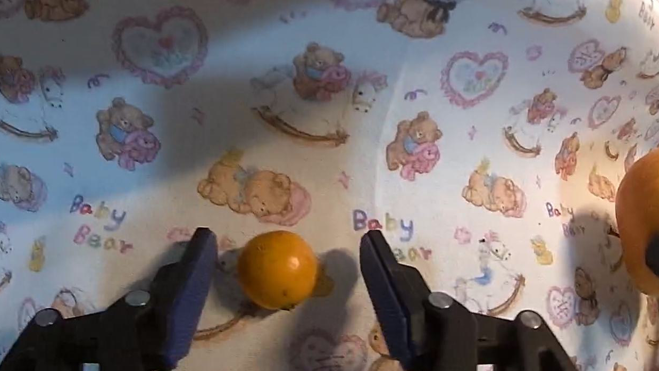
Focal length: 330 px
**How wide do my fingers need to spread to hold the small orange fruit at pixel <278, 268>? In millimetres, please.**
28mm

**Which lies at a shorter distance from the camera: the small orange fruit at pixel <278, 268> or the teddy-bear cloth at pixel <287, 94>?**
Going with the small orange fruit.

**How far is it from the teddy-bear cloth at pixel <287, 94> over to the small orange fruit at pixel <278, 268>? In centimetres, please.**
7cm or so.

